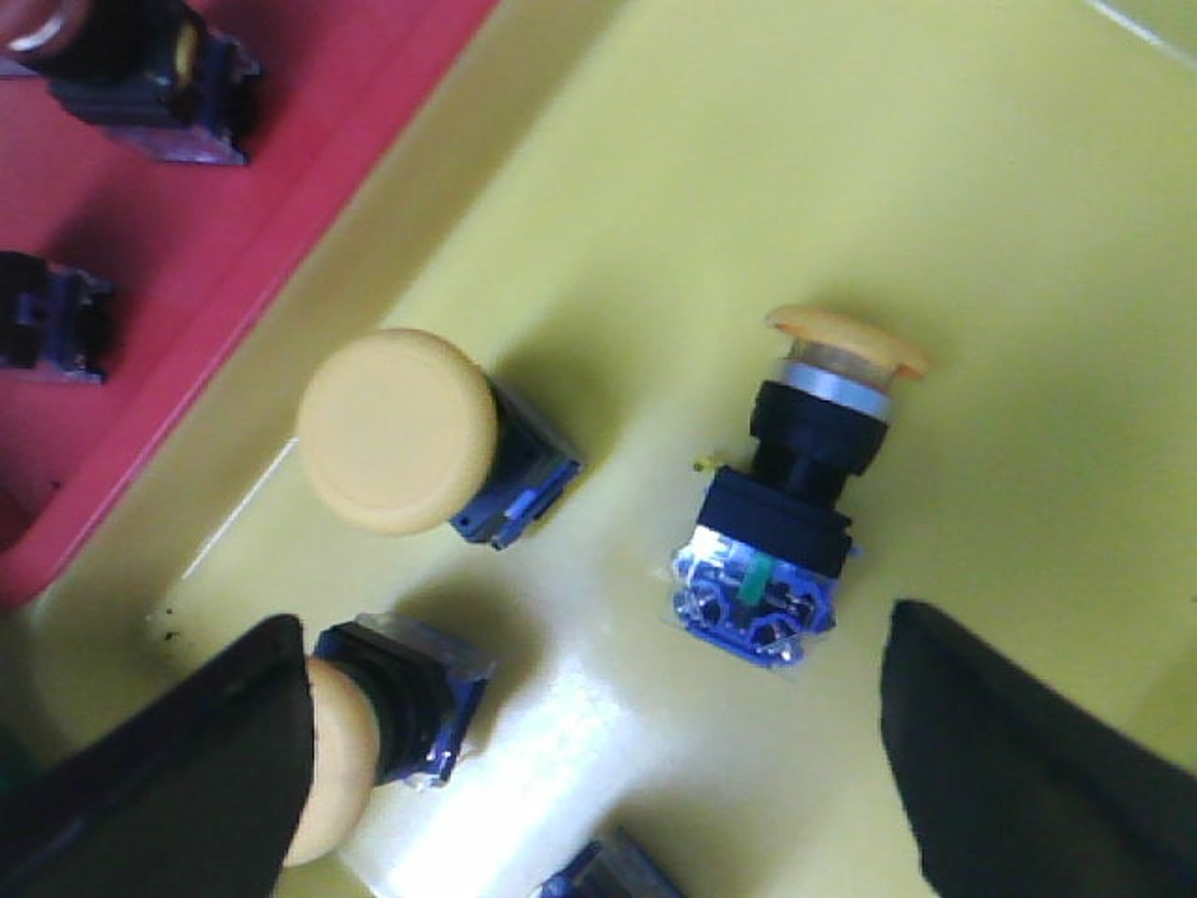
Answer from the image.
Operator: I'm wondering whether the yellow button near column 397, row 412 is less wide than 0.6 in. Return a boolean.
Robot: false
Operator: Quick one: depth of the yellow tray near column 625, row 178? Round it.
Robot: about 10 in
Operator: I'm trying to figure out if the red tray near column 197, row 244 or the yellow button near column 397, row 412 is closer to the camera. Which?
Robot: the yellow button
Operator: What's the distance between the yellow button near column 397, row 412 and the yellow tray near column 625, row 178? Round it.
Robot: about 4 in
